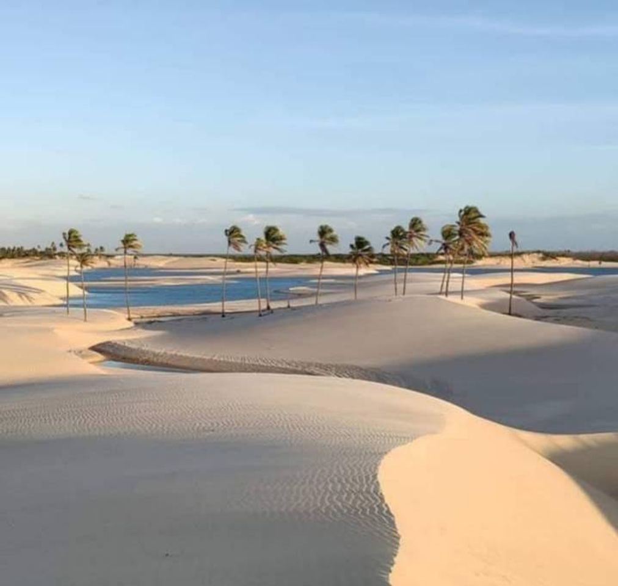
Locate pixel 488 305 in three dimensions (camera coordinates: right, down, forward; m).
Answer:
(16.77, 1.17, 73.75)

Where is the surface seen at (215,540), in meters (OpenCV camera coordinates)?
(-1.11, 2.92, 9.30)

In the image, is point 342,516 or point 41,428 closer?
point 342,516

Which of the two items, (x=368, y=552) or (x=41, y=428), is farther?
(x=41, y=428)

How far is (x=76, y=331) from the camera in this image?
2203 inches

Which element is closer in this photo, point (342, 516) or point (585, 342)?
point (342, 516)

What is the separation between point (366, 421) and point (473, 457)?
11.7 ft

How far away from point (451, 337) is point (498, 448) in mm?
25232

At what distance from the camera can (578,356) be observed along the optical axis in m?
36.2

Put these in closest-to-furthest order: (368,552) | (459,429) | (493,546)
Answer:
(368,552) → (493,546) → (459,429)

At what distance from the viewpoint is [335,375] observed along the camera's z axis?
122 ft

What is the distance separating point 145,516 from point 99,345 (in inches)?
1582

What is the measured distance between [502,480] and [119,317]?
58.3 metres

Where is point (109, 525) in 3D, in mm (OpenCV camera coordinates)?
(-2596, 3024, 10227)

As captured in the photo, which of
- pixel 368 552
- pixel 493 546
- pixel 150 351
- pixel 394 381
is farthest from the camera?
pixel 150 351

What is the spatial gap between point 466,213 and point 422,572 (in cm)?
5923

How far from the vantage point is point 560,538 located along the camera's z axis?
39.4ft

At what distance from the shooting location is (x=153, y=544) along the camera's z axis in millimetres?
9359

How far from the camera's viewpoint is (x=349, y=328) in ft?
155

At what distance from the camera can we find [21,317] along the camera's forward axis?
63.8 m

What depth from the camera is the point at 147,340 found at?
5000 centimetres

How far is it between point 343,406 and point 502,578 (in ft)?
40.0

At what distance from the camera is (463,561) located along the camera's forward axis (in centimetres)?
912
